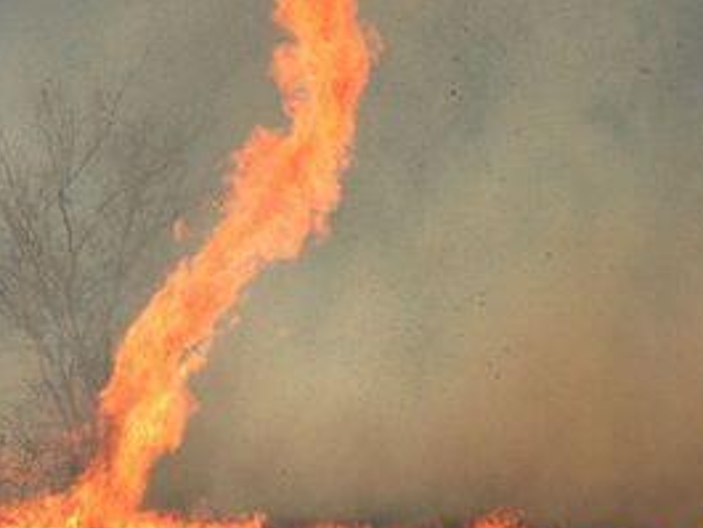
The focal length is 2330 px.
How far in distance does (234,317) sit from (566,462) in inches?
241

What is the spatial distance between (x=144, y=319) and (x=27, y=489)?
23.9ft

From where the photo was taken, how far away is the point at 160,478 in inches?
1604

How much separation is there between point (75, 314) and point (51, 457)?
5227mm

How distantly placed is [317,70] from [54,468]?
11607 mm

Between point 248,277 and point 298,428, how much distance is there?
9890 millimetres

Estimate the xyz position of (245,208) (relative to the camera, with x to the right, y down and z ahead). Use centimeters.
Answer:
(-154, -81, 3387)

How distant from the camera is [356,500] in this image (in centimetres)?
4131

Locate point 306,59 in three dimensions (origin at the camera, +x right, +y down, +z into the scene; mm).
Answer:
(-652, -2924, 33530)

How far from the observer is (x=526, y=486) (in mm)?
37350

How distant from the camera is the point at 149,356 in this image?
34500 millimetres

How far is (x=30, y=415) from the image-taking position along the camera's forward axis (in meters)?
46.6

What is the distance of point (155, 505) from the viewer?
129 ft

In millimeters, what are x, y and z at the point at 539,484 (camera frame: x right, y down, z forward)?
(2980, 3501, 37277)

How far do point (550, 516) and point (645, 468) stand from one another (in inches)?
65.0

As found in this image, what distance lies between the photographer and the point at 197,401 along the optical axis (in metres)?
42.4

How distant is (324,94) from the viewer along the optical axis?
33.5 meters

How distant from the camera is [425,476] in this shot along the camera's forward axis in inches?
1556
